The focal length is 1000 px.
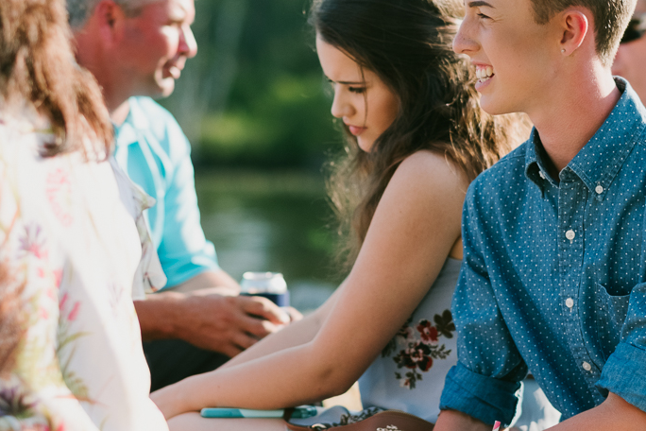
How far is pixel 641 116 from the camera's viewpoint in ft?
6.24

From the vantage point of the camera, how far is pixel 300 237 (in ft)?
58.4

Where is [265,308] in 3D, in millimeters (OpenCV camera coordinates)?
(-168, 275, 2973)

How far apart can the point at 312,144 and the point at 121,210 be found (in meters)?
28.3

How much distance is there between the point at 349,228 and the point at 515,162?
816 mm

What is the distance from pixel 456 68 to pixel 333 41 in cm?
32

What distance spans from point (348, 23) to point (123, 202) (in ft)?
3.75

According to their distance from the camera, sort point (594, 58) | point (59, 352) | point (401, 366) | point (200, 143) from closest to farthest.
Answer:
1. point (59, 352)
2. point (594, 58)
3. point (401, 366)
4. point (200, 143)

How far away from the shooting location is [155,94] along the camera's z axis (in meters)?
3.81

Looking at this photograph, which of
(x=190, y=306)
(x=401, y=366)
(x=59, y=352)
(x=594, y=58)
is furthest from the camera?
(x=190, y=306)

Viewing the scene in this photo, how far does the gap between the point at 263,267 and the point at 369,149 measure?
12.3 meters

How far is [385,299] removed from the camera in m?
2.28

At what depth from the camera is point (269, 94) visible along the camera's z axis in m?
31.3

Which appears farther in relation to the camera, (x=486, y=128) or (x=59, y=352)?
(x=486, y=128)

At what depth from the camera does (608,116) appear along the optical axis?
6.25ft

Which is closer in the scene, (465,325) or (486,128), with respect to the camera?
(465,325)

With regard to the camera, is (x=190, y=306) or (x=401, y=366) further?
(x=190, y=306)

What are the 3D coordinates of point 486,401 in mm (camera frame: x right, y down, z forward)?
(339, 384, 2052)

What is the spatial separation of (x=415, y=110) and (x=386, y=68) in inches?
5.2

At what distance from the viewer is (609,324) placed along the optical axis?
188 cm

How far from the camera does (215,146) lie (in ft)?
99.0

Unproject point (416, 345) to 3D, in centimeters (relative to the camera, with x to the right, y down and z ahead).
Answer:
(23, 31, 238)

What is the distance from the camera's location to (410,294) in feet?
7.53
